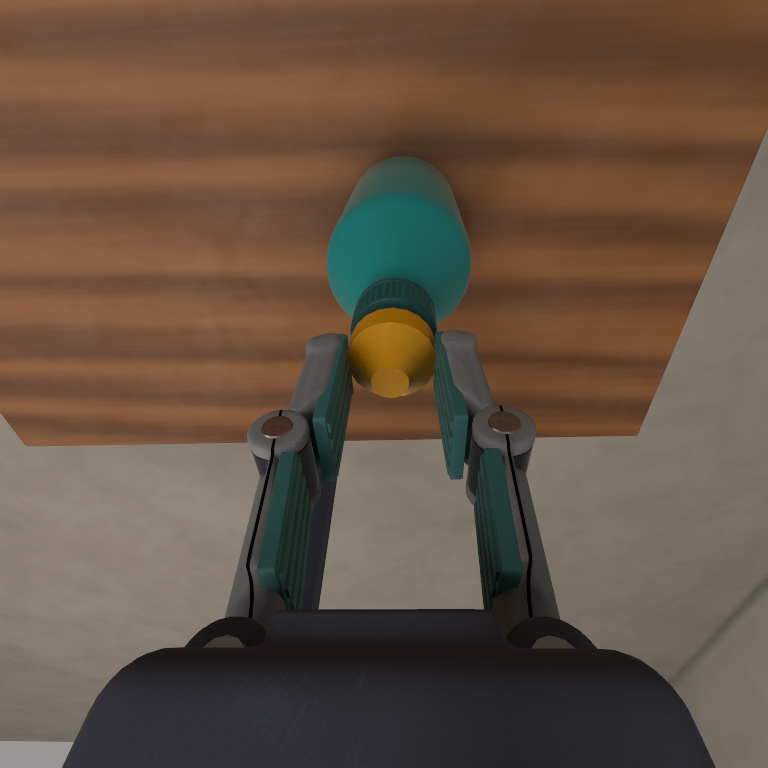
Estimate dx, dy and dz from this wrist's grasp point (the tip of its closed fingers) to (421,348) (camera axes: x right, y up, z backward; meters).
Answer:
(0.009, 0.012, 0.002)

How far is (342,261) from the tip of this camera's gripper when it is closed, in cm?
8.1

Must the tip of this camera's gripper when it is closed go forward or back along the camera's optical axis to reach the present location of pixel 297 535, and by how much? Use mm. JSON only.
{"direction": "back", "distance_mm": 46}

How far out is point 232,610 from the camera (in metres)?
0.076

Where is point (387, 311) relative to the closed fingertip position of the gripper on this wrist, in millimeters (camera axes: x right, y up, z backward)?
(-1, 25, -3)

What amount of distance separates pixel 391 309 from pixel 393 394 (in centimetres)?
2.9

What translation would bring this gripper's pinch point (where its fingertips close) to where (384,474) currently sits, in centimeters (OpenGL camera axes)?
(-0.1, -32.9, -140.5)

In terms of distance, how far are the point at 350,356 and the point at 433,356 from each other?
27 mm

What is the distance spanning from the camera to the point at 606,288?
1.055 ft

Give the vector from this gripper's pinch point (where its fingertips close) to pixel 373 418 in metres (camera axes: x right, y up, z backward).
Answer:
(-0.013, -0.032, -0.268)

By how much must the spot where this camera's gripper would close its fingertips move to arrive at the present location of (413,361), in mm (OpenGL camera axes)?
(7, 8, 3)

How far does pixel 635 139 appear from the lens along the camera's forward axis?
26.3cm

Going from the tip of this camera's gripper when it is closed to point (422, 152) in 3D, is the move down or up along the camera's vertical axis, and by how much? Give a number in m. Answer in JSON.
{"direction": "up", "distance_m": 0.149}

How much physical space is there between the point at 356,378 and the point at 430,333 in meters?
0.029

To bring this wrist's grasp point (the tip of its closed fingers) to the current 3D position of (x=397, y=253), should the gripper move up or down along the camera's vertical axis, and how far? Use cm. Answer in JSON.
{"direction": "up", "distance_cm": 5.5}

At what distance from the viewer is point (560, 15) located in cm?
23.0

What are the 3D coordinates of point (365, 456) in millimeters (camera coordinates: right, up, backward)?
(-65, -256, -1488)

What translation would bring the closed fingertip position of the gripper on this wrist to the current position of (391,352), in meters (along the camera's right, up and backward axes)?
(0.000, 0.011, 0.005)

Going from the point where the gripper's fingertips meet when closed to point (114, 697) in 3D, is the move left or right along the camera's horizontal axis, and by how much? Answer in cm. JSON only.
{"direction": "left", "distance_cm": 3.3}

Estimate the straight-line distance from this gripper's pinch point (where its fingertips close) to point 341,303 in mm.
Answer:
86
